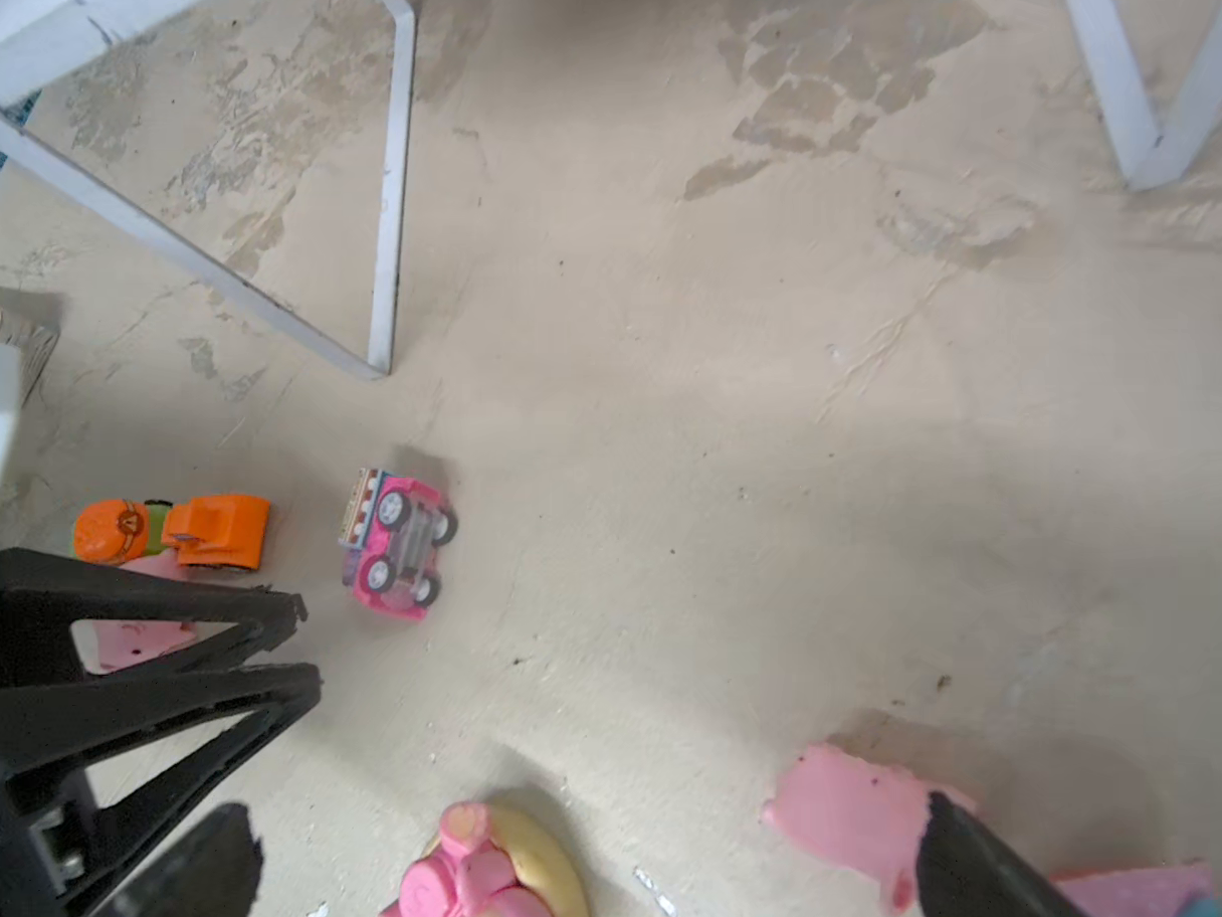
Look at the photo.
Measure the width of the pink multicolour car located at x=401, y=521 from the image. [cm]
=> 3.6
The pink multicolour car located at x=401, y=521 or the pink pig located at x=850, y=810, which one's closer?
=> pink pig
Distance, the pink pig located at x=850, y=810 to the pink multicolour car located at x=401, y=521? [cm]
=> 16.9
